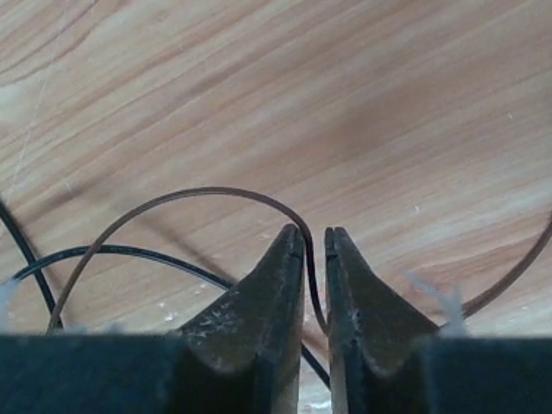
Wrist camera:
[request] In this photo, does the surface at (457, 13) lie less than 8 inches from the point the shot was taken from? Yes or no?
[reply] Yes
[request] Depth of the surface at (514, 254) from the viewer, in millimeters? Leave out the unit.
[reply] 165
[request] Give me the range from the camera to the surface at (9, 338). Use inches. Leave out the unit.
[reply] 1.4
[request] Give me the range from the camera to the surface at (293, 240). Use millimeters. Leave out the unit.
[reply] 137
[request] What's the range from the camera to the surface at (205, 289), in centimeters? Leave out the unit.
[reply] 19.0
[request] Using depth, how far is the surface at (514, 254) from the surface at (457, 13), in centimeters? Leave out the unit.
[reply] 7.2
